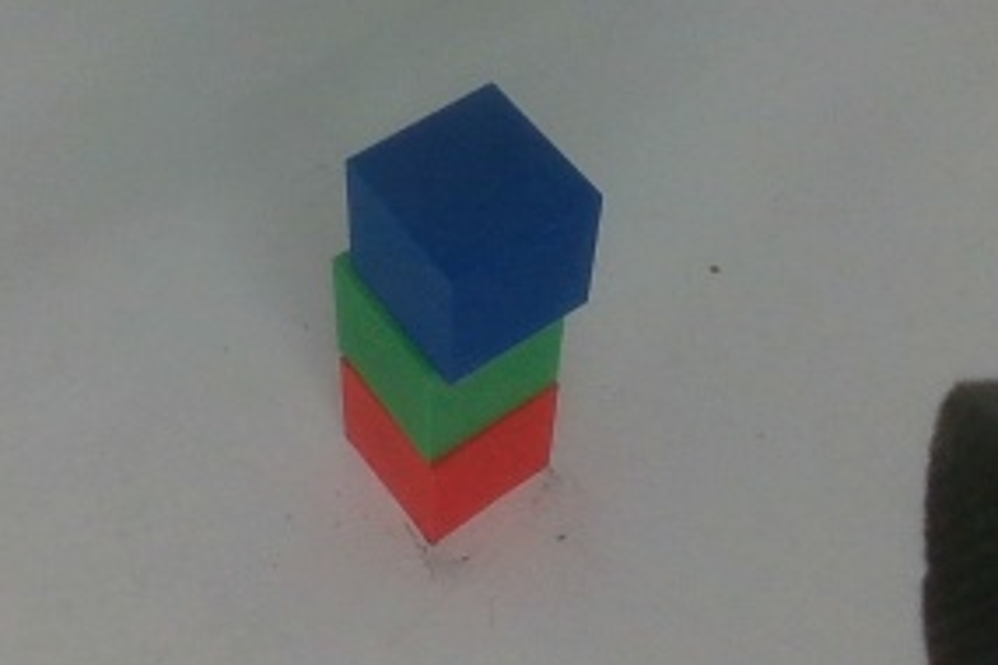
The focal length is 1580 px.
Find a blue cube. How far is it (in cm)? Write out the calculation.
Location: (474, 211)
Edges: (412, 128), (538, 330)
Size in the image = sqrt((538 - 412)^2 + (330 - 128)^2) = 238 px
Real size ≈ 6.6 cm
Depth = focal length * real size / size in the image = 1580 * 6.6 / 238 = 43.8 cm
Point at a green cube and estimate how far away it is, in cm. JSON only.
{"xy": [442, 411], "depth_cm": 45.9}
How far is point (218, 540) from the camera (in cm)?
52.2
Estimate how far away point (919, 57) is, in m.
0.65
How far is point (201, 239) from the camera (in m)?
0.61
